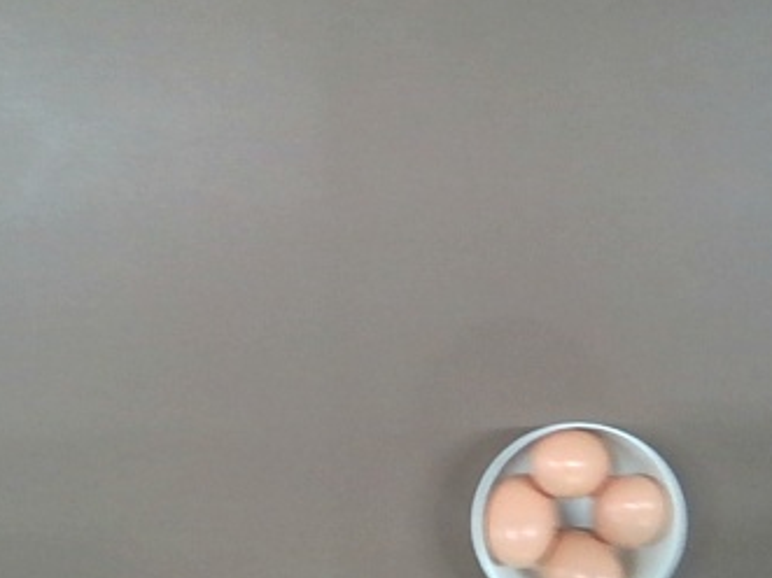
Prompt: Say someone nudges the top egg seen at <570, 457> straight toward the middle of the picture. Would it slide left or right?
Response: Left

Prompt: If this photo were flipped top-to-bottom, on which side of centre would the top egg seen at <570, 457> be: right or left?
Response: Right

